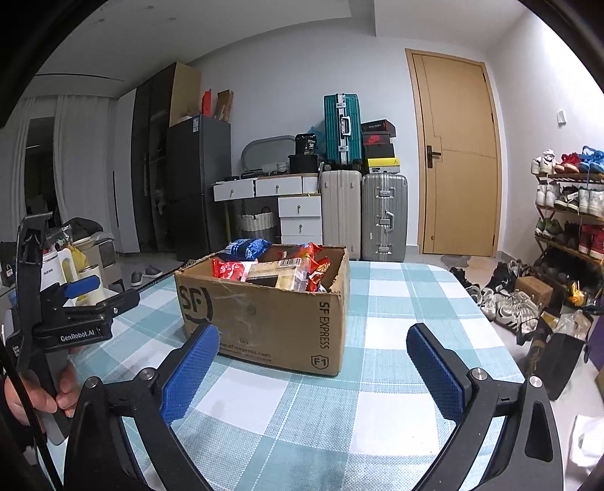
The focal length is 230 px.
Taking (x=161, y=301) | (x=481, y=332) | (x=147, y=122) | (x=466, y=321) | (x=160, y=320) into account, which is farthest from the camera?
(x=147, y=122)

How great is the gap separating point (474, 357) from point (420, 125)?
2299 mm

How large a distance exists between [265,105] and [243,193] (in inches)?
43.06

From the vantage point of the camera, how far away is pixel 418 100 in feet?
5.588

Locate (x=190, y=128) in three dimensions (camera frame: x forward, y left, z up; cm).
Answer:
(170.2, 114.8, 125.8)

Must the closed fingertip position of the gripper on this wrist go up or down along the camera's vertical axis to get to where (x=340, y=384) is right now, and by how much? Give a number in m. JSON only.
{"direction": "down", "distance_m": 0.091}

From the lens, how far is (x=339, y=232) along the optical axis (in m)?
1.794

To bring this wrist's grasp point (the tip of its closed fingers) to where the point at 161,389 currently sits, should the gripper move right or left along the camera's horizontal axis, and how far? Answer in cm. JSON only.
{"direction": "left", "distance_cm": 5.1}

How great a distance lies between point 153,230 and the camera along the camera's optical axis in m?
2.292

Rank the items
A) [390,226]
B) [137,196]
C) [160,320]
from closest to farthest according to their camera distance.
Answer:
[160,320] < [390,226] < [137,196]

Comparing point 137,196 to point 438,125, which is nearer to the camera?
point 438,125

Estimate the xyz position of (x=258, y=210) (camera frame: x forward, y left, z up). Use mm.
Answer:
(2357, 572, 540)

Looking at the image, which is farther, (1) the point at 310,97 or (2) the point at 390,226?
(1) the point at 310,97

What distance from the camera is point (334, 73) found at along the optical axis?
177.7 centimetres

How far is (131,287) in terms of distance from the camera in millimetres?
1512

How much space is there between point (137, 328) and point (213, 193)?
78.38 inches

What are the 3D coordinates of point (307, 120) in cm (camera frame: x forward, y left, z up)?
(199.3, 5.3, 140.2)

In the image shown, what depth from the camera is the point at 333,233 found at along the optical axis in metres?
1.806

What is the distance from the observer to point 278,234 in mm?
2104

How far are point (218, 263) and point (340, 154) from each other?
163.3cm

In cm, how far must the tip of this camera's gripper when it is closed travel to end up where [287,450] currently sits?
12.1

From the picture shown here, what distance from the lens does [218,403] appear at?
18.9cm

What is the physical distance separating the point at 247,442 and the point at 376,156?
191.2cm

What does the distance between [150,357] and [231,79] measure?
2928 mm

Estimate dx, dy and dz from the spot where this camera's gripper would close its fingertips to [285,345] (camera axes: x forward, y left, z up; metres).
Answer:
(0.094, 0.029, -0.048)

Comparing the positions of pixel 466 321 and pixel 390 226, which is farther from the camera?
pixel 390 226

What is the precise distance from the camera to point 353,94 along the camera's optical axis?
4.853ft
